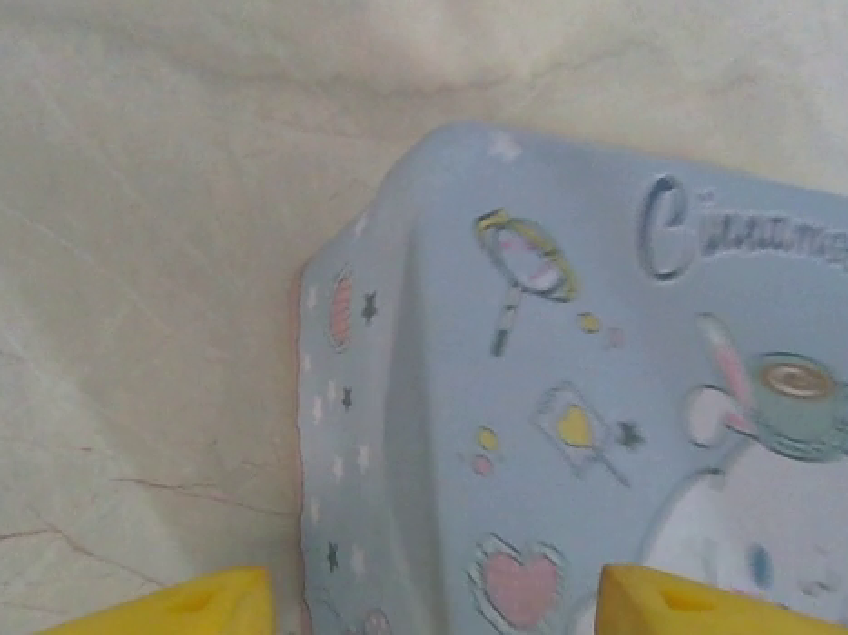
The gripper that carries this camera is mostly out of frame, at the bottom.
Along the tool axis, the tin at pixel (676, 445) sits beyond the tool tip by 0.042 m.
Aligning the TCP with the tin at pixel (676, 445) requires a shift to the right.
